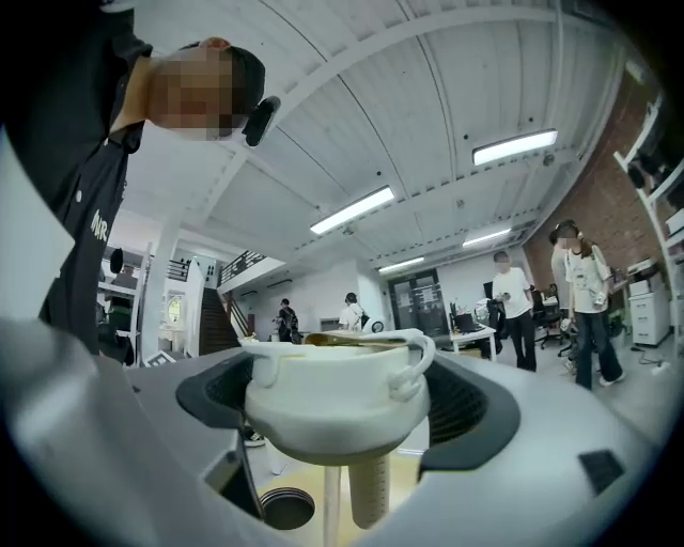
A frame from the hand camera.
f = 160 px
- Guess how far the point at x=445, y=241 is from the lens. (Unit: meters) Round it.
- Approximately 3.78 m
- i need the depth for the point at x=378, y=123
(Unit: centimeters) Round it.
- Approximately 129 cm
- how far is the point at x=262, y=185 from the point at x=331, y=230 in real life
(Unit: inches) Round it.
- Approximately 63 in
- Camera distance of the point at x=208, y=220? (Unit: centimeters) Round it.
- Approximately 227 cm
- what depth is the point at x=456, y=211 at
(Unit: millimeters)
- Approximately 2709 mm
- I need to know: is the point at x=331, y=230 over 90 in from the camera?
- Yes
